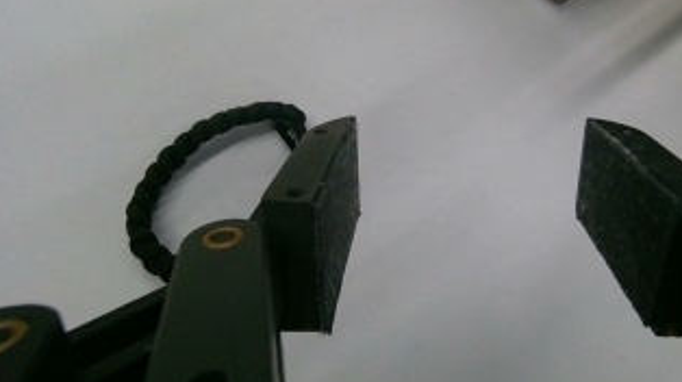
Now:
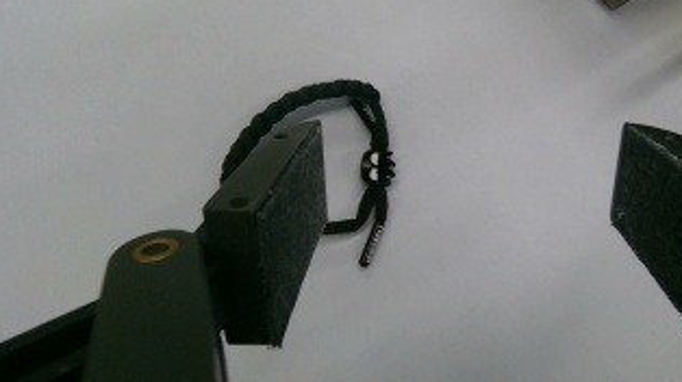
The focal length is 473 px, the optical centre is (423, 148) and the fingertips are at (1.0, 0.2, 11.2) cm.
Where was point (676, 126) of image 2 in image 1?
[636, 122]
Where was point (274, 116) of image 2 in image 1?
[185, 148]
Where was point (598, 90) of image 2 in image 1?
[554, 90]
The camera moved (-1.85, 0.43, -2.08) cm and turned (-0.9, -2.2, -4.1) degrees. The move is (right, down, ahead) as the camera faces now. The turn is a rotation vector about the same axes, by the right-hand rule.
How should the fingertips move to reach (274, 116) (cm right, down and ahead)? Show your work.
In image 1: (185, 148)
Lens distortion: small
With the camera's turn undone = (185, 148) rotated by (0.9, 2.2, 4.1) degrees = (208, 125)
Disparity in x = 208 - 274 = -66 px
Pixels from centre = 208 - 423 = -215 px
Depth = (focal length × move right - pixels from centre × move ahead) / disparity = (473 × (-1.85) - (-215) × (-2.08)) / (-66) = (-875.05 - 447.2) / (-66) = -1322.25 / (-66) = 20.0 cm
Right of the camera = (x - centre x) × depth / focal length = (274 - 423) × 20.0 / 473 = -6.3 cm
Down from the camera = (y - centre y) × depth / focal length = (116 - 148) × 20.0 / 473 = -1.4 cm
Offset = (right, down, depth) - fingertips = (-6.3, -1.4, 20.0) - (1.0, 0.2, 11.2) = (-7.3, -1.6, 8.8) cm
Between the fingers? no
